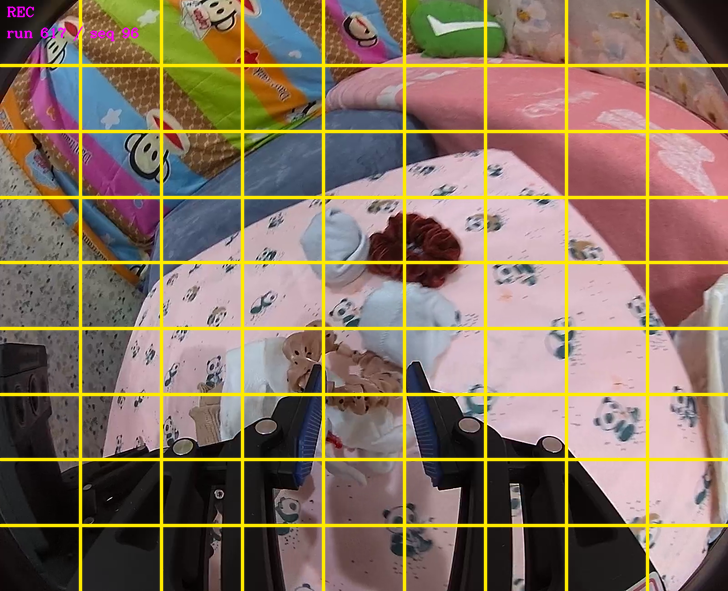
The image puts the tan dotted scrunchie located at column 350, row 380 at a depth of 15.1 cm.
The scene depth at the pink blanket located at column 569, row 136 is 24.1 cm.
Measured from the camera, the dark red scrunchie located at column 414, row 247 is 23.4 cm away.
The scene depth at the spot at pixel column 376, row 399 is 14.5 cm.
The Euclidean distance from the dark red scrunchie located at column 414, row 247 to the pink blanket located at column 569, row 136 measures 27.7 cm.
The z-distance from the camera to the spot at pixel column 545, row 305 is 17.6 cm.
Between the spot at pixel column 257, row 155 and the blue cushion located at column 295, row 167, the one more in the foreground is the blue cushion located at column 295, row 167.
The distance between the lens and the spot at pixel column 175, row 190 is 64.7 cm.
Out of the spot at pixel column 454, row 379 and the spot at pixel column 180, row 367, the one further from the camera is the spot at pixel column 180, row 367.
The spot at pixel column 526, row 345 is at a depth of 16.6 cm.
